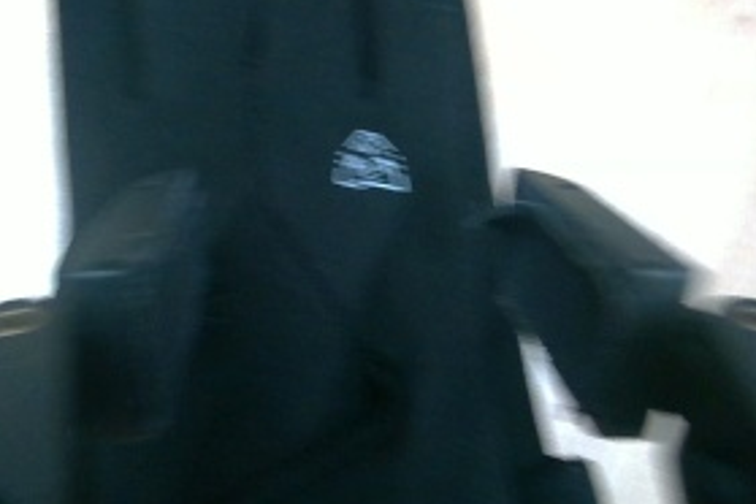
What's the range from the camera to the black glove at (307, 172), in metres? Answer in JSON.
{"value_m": 0.140}
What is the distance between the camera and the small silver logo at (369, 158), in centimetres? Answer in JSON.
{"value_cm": 14.4}
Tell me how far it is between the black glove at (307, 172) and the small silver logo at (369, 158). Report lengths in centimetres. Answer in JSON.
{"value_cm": 1.6}
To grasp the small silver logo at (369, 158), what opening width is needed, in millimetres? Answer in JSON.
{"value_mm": 18}
